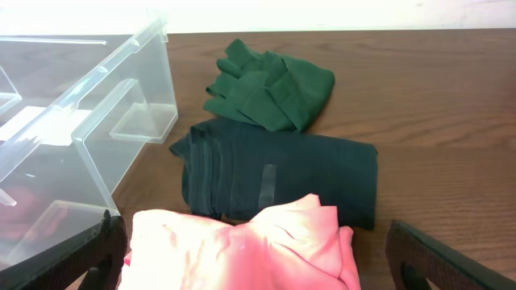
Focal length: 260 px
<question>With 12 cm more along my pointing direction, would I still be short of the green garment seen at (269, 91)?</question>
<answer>Yes.</answer>
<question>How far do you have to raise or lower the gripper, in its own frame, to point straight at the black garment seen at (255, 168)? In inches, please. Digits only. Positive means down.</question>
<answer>2</answer>
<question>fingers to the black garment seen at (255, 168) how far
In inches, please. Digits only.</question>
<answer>6</answer>
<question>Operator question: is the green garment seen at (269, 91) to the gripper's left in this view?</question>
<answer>No.</answer>
